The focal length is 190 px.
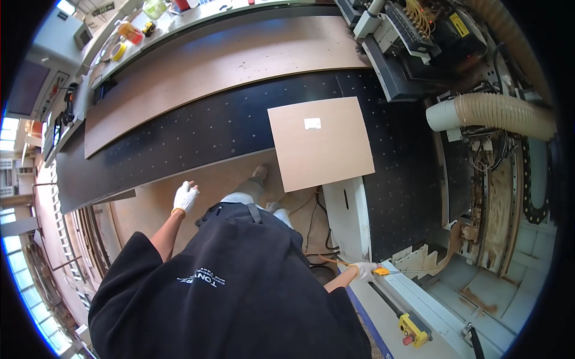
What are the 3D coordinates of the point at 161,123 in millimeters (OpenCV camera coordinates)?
(-522, -247, 665)

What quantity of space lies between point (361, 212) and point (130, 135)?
1.132 meters

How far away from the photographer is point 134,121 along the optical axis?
2.122ft

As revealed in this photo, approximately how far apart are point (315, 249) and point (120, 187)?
1.494 metres

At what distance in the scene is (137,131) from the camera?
2.175ft

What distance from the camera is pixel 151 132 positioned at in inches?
26.34

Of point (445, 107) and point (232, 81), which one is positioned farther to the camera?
point (232, 81)

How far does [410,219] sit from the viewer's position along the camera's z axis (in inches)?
27.29

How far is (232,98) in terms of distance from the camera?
66.8 centimetres

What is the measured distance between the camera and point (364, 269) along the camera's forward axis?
1.995ft

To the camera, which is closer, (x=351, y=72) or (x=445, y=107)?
(x=445, y=107)

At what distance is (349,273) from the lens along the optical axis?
1.834ft

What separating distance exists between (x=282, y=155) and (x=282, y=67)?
14.35 inches

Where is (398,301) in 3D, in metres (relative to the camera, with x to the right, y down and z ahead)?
(0.429, 0.445, 0.456)

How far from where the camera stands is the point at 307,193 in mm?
1530

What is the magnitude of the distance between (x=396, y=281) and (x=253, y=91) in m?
0.945

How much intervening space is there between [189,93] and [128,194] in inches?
48.98

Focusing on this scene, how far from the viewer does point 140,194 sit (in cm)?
142.0

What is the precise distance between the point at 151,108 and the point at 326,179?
2.695ft

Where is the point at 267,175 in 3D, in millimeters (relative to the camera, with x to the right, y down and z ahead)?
(-100, -31, 1463)
